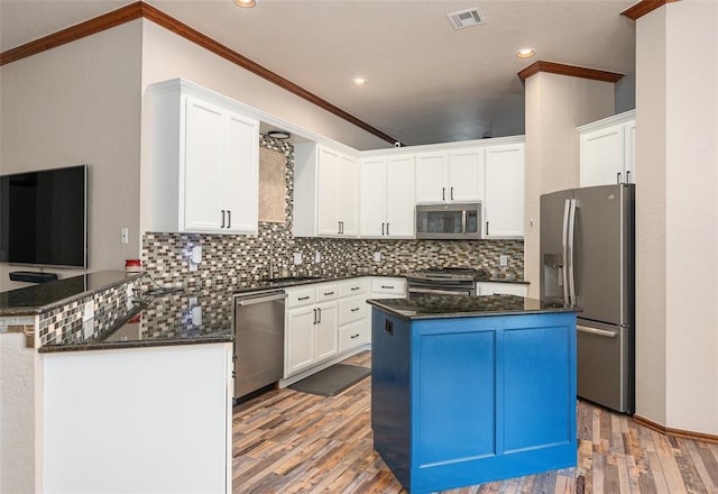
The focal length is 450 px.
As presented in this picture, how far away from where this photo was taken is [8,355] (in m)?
1.51

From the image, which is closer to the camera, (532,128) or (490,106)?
(532,128)

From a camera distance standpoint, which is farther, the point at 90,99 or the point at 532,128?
the point at 532,128

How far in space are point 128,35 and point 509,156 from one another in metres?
3.79

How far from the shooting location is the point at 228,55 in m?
3.96

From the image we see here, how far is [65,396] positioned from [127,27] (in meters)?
2.87

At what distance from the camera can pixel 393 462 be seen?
8.00ft

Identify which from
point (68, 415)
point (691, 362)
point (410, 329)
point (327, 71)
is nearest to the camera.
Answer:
point (68, 415)

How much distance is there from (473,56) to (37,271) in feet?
14.1

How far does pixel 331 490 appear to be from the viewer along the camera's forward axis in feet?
7.61

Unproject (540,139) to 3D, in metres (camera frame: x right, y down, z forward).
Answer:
(1.78, -1.05, 4.38)

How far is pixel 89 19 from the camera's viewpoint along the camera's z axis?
11.2ft

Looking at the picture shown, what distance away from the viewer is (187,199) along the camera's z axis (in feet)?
10.5

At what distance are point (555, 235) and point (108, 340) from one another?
11.6 ft

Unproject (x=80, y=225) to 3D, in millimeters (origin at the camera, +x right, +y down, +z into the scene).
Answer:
(-2202, -173, 3527)

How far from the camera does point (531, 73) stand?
4.39 m

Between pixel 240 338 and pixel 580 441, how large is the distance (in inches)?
97.5

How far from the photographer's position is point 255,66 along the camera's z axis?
425cm

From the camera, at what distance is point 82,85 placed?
3.58m

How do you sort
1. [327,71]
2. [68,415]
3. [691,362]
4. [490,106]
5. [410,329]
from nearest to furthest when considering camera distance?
[68,415]
[410,329]
[691,362]
[327,71]
[490,106]

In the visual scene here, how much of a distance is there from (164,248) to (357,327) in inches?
96.0

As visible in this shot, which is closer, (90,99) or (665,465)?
(665,465)

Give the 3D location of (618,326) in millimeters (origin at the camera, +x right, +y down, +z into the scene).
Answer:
(1973, 601, 3393)
